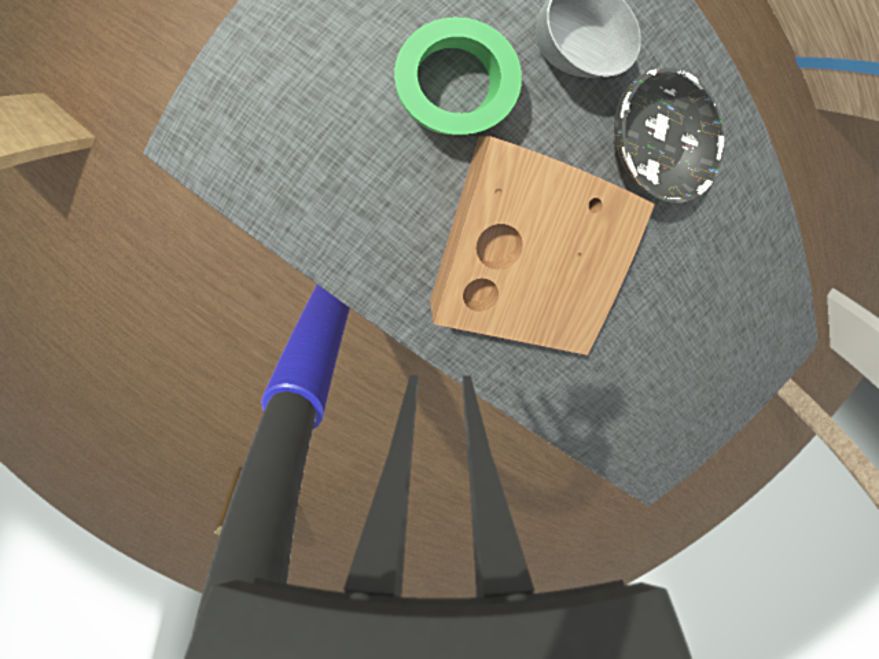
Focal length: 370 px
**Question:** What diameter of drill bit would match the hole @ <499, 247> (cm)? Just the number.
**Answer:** 4.7

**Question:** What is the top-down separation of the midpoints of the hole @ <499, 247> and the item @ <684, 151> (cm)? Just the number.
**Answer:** 24.4

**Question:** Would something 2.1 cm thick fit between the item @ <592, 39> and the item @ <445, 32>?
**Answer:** Yep

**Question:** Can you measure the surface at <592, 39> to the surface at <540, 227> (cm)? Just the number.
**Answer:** 23.0

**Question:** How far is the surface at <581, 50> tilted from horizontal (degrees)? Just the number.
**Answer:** 0

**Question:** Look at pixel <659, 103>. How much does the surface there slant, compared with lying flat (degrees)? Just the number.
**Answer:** 1

